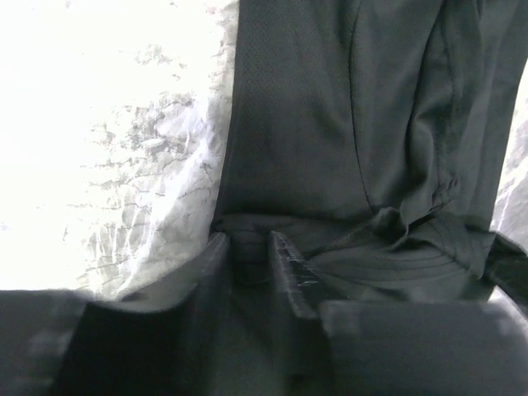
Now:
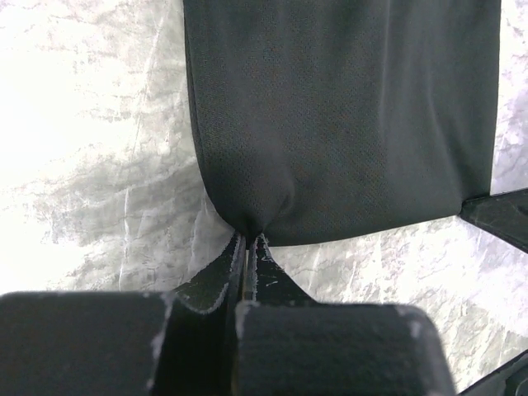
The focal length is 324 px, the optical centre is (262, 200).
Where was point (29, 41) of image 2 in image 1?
out of view
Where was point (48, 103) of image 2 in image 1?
out of view
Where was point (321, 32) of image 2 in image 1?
out of view
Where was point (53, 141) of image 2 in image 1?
out of view
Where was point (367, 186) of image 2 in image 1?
out of view
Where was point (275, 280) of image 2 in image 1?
on the gripper
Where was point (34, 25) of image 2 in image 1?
out of view
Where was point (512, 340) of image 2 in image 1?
out of view
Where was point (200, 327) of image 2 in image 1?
on the gripper
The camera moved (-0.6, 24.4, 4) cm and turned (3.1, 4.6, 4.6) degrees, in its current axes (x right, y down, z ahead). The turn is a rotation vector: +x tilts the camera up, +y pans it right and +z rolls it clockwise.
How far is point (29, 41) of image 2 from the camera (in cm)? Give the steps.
Same point in image 1: out of view, so can't triangulate
Estimated depth ≈ 10.8 cm
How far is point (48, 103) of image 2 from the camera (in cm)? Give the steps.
Same point in image 1: out of view, so can't triangulate
Estimated depth ≈ 11.2 cm
